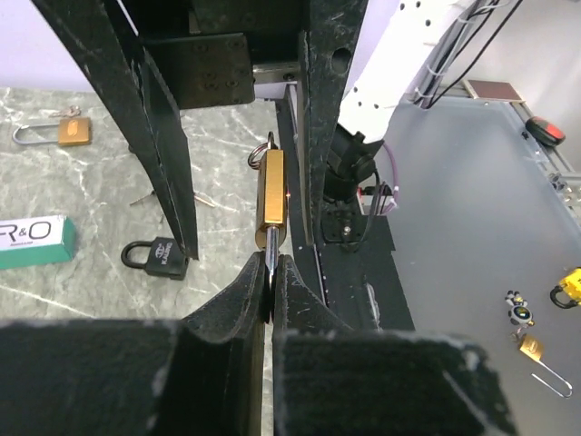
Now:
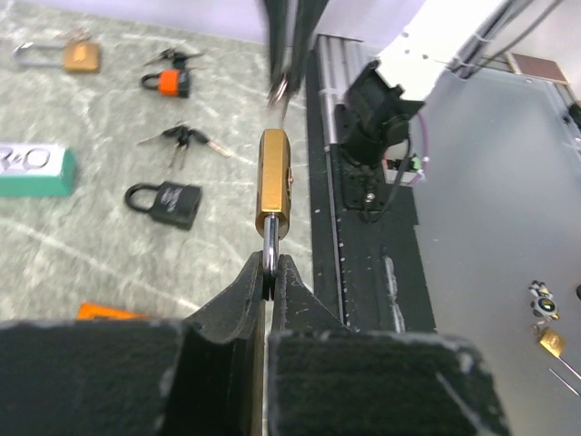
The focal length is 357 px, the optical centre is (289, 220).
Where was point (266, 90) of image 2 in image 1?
[243, 141]
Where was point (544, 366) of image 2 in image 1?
[526, 371]
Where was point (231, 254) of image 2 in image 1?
hidden
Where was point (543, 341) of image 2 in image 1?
[523, 348]
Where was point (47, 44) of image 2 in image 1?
[43, 123]
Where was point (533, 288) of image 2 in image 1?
[508, 298]
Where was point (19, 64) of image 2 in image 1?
[19, 144]
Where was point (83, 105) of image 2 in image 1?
[78, 175]
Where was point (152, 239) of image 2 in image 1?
[149, 291]
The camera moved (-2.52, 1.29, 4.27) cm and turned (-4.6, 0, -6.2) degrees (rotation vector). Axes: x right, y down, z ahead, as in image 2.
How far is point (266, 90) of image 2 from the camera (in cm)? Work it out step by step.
Same point in image 1: (243, 141)
Lens distortion: small
Without the rotation = (243, 141) rotated by (4.6, 0, 6.2) degrees = (253, 106)
Parallax in y = 106 − 90 = 16 px
Pixels from centre = 106 − 220 = -114 px
Depth = (focal length × move down − pixels from centre × move ahead) / parallax = (357 × 1.29 − (-114) × 4.27) / 16 = (460.53 − (-486.78)) / 16 = 947.31 / 16 = 59.2 cm
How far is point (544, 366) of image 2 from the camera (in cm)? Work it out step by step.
Same point in image 1: (526, 371)
Lens distortion: small
Without the rotation = (526, 371) rotated by (4.6, 0, 6.2) degrees = (503, 362)
Parallax in x = 503 − 544 = -41 px
Pixels from centre = 503 − 289 = 214 px
Depth = (focal length × move right − pixels from centre × move ahead) / parallax = (357 × (-2.52) − 214 × 4.27) / (-41) = (-899.64 − 913.78) / (-41) = -1813.42 / (-41) = 44.2 cm
